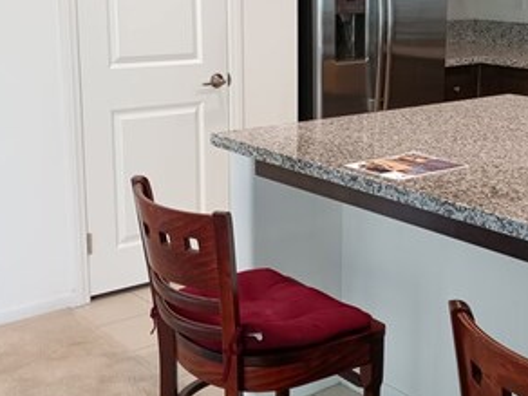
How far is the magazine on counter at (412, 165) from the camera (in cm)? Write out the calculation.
Endpoints: (347, 164), (464, 167)
Physical size ≈ 27.9 cm
Apparent size = √((464 - 347)² + (167 - 164)²) = 117 px
Focal length ≈ 900 px
Depth = focal length × physical size / apparent size = 900 × 27.9 / 117 = 214.6 cm
